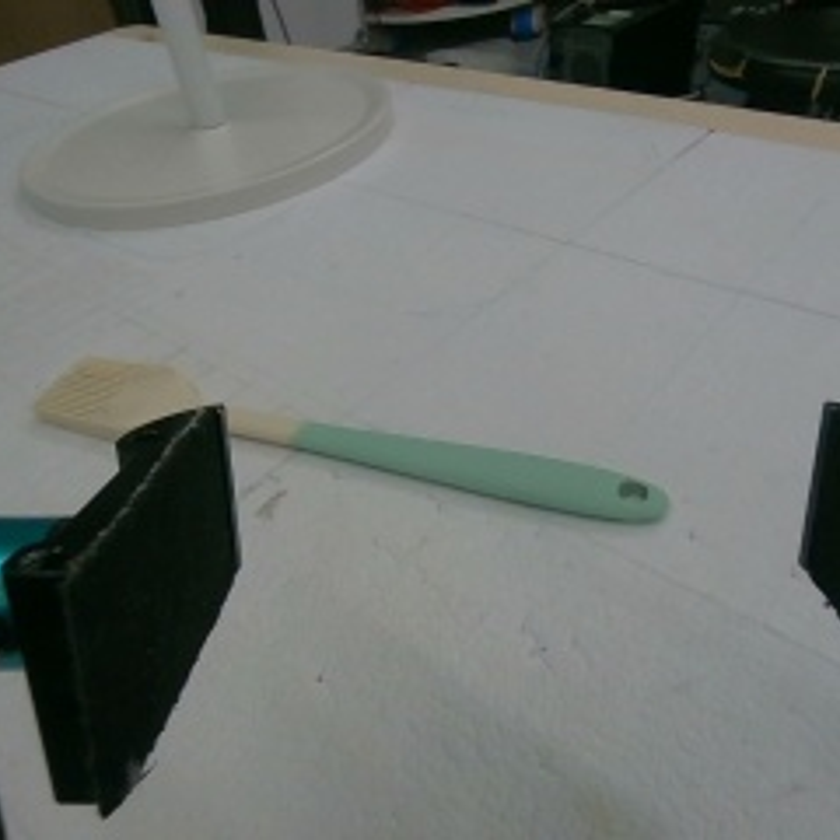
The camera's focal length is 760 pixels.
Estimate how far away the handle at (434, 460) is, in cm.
21.5
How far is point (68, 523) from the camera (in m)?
0.073
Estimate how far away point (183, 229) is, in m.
0.356
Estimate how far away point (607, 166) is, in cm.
35.3
